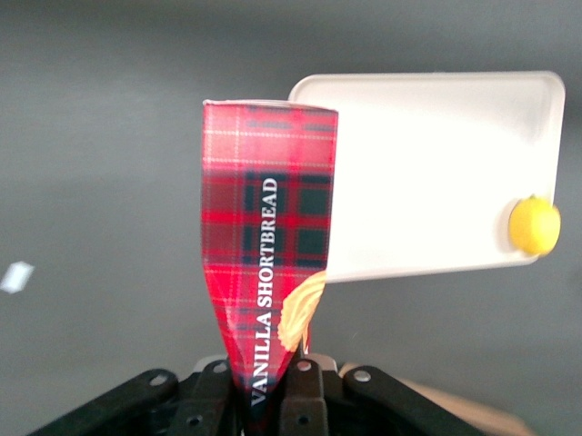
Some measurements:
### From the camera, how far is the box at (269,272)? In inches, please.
~4.1 in

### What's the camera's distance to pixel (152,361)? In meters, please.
~0.477 m

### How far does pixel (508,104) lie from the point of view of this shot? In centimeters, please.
~48.3 cm

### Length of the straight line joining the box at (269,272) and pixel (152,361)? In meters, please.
~0.452 m

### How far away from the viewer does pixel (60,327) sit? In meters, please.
~0.451 m

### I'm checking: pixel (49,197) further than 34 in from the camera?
no

